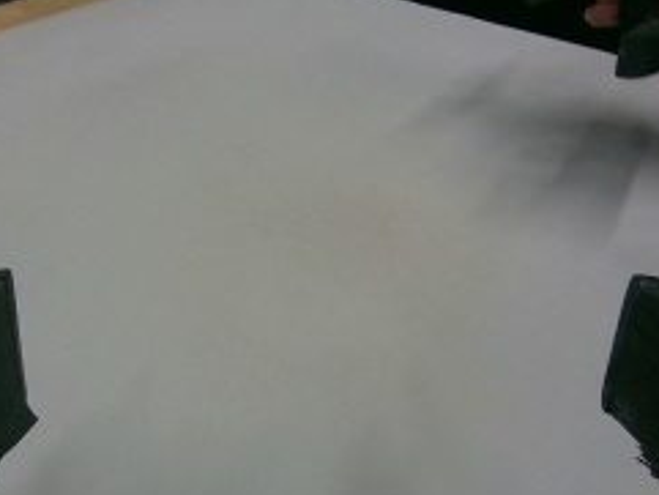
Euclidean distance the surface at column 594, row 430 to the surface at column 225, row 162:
22.5 centimeters
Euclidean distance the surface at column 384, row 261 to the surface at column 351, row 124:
13.5 centimeters
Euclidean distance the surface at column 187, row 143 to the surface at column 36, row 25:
21.3 centimeters
